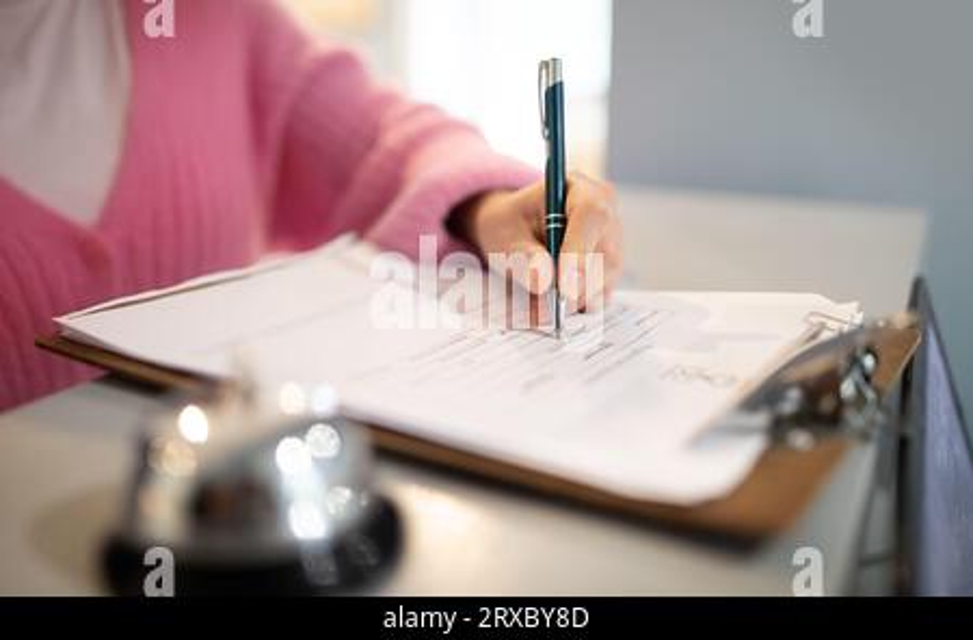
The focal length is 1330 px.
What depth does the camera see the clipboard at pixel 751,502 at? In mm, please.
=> Looking through the camera, the clipboard at pixel 751,502 is about 504 mm away.
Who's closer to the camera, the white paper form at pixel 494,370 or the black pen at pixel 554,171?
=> Between the white paper form at pixel 494,370 and the black pen at pixel 554,171, the one that comes first in depth is the white paper form.
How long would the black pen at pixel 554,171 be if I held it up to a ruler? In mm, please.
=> In real life, the black pen at pixel 554,171 is about 141 mm long.
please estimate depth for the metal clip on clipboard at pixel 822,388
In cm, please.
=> The metal clip on clipboard at pixel 822,388 appears at a camera distance of 55 cm.
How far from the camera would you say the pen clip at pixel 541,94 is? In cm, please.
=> From the lens, the pen clip at pixel 541,94 is about 68 cm away.
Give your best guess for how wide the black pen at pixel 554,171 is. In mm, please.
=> The black pen at pixel 554,171 measures 10 mm across.
